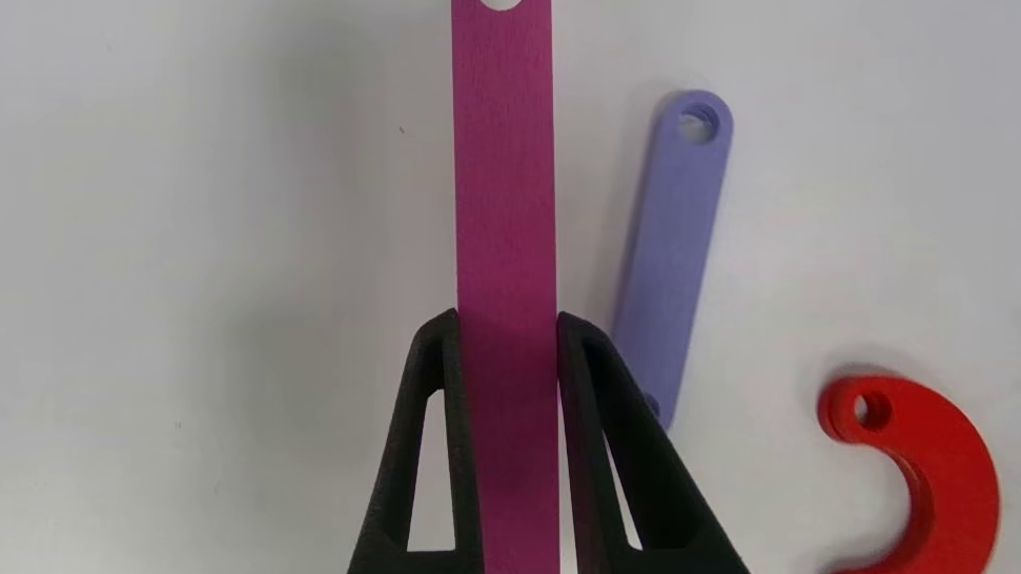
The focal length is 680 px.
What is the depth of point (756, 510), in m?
0.171
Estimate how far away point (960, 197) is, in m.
0.176
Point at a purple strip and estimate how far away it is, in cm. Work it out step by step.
Position in the image: (675, 242)
Endpoints: (626, 247), (705, 264)
Apparent size = sqrt((705 - 626)**2 + (264 - 247)**2) = 81 px
Actual size ~ 2.0 cm
Depth = focal length * actual size / apparent size = 680 * 2.0 / 81 = 16.8 cm
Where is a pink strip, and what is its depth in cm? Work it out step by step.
Position in the image: (505, 201)
Endpoints: (459, 321), (556, 319)
Apparent size = sqrt((556 - 459)**2 + (321 - 319)**2) = 97 px
Actual size ~ 1.7 cm
Depth = focal length * actual size / apparent size = 680 * 1.7 / 97 = 11.9 cm
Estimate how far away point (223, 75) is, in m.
0.162
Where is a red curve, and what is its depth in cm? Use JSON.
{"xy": [935, 511], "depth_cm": 16.8}
